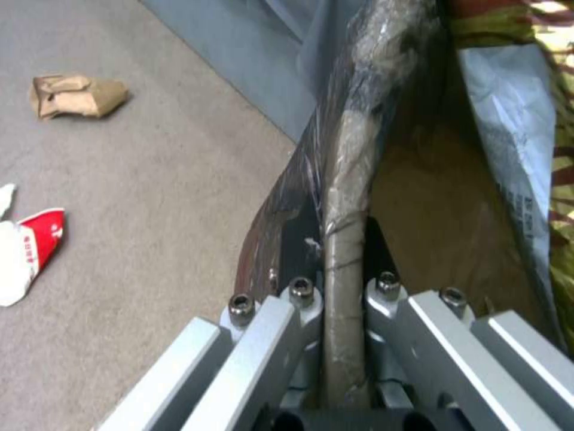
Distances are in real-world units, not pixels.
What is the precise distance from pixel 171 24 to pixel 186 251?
0.569 meters

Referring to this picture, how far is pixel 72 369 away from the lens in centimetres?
38.0

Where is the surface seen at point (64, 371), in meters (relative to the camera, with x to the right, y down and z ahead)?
(-0.288, 0.149, 0.378)

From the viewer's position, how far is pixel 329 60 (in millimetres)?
370

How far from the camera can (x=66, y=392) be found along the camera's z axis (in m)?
0.365

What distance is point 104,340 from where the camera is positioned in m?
0.398

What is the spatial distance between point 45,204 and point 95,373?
29.1 centimetres

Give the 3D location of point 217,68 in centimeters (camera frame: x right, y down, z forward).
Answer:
(-16.3, -26.8, 69.4)

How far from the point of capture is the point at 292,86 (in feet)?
1.631

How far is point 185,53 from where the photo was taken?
76.6 centimetres

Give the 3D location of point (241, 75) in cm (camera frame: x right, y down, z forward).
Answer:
(-9.3, -22.8, 61.8)

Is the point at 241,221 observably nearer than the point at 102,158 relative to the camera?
Yes

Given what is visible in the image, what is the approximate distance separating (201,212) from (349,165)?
0.443 metres

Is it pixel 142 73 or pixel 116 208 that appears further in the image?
pixel 142 73

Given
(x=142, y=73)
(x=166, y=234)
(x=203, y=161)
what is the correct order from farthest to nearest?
(x=142, y=73)
(x=203, y=161)
(x=166, y=234)

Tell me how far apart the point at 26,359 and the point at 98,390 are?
115mm

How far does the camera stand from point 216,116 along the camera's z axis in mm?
635

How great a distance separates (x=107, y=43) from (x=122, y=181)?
0.445m

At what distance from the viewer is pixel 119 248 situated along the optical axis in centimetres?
47.4

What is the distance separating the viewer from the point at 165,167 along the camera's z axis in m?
0.563

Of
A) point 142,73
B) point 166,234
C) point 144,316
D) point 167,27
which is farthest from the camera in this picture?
point 167,27

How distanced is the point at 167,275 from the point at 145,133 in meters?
0.281

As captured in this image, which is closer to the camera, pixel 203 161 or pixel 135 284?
pixel 135 284
